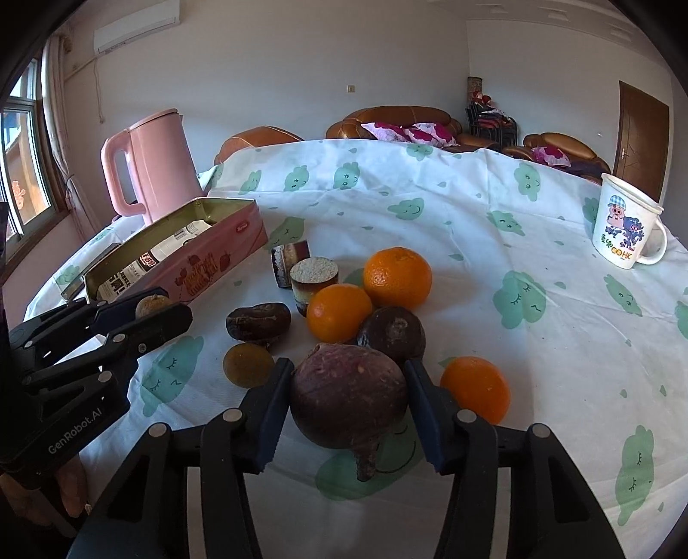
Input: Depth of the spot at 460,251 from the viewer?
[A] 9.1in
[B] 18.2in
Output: A
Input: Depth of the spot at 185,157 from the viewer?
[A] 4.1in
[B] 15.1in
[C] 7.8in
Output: B
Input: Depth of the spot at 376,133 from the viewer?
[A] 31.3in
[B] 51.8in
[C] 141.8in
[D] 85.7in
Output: D
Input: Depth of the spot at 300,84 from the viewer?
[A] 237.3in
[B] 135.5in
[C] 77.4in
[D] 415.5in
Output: C
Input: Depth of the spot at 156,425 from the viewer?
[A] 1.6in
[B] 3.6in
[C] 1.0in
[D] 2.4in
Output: D
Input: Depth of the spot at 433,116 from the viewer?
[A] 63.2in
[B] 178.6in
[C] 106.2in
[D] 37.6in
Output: C
